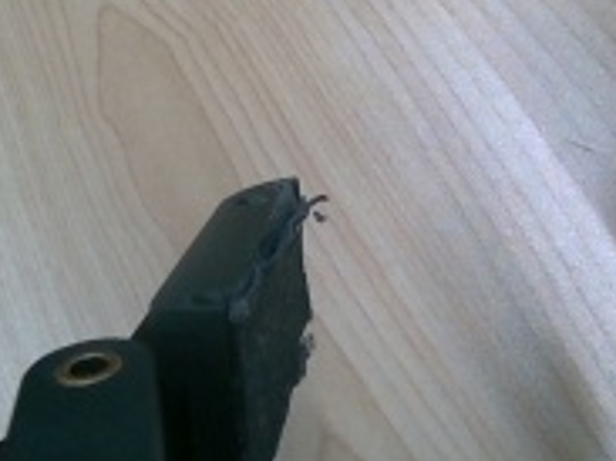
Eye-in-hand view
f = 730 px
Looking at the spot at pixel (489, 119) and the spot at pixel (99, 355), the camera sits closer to the spot at pixel (99, 355).
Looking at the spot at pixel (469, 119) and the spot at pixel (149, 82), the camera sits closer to the spot at pixel (469, 119).
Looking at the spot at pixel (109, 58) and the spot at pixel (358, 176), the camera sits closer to the spot at pixel (358, 176).
